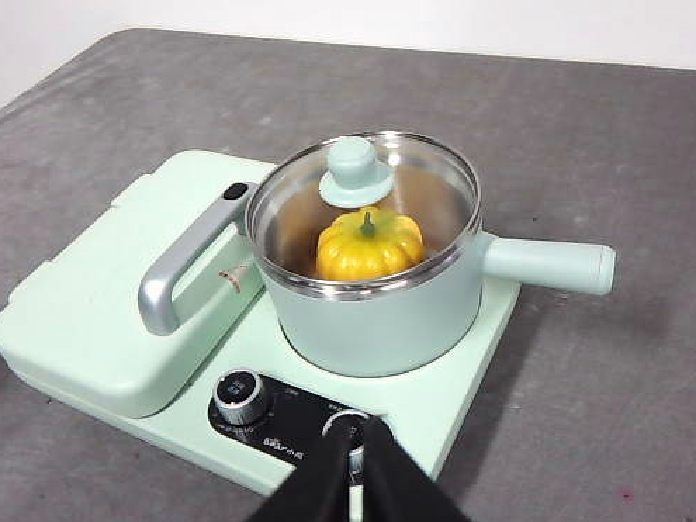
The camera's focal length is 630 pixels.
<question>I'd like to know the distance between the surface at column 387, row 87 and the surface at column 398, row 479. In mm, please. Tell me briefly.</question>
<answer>The surface at column 387, row 87 and the surface at column 398, row 479 are 777 mm apart.</answer>
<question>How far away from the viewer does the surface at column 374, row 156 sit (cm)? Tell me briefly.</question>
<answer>In camera coordinates, the surface at column 374, row 156 has a depth of 40.1 cm.</answer>
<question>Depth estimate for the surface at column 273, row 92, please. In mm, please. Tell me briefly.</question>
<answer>From the lens, the surface at column 273, row 92 is about 872 mm away.</answer>
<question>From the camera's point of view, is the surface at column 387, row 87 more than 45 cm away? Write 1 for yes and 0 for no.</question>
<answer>1</answer>
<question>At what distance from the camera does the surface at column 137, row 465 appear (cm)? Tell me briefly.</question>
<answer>Measured from the camera, the surface at column 137, row 465 is 47.8 cm away.</answer>
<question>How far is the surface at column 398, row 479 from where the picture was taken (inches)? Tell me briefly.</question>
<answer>The distance between the lens and the surface at column 398, row 479 is 3.7 in.</answer>
